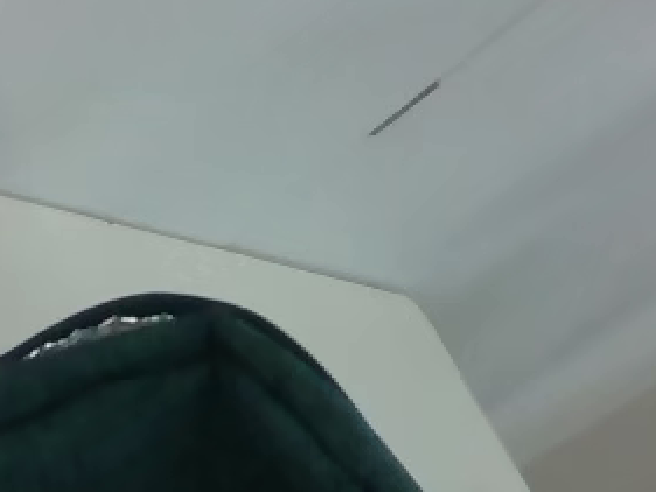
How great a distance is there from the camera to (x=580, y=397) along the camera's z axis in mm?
1487

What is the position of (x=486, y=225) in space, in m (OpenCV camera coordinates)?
(0.101, -0.013, 0.923)

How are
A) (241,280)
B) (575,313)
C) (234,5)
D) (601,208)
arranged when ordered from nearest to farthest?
(234,5) < (241,280) < (601,208) < (575,313)

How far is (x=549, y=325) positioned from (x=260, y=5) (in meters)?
0.681

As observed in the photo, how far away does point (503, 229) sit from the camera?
946mm

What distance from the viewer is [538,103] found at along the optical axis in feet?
2.593

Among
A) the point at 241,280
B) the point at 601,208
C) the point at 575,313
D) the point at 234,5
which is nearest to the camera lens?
the point at 234,5

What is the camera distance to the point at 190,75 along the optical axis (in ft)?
1.953

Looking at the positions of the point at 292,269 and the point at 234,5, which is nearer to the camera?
the point at 234,5

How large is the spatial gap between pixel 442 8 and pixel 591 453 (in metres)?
1.040

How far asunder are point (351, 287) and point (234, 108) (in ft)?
0.906

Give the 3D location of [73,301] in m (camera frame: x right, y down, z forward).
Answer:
(-0.109, 0.024, 0.605)

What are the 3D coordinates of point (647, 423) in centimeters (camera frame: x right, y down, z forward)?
(34.7, 19.5, 157.6)

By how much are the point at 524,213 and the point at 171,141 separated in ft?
1.188

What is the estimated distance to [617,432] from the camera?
5.214 feet

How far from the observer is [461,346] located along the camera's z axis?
1.138 metres

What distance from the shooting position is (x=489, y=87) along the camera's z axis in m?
0.743

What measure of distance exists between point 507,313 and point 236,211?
436 millimetres

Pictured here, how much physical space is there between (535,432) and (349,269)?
707 millimetres

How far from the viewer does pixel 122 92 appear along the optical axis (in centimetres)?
58.1

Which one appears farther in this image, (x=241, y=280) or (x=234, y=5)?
(x=241, y=280)

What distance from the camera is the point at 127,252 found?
669 mm

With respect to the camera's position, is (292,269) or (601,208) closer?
(292,269)
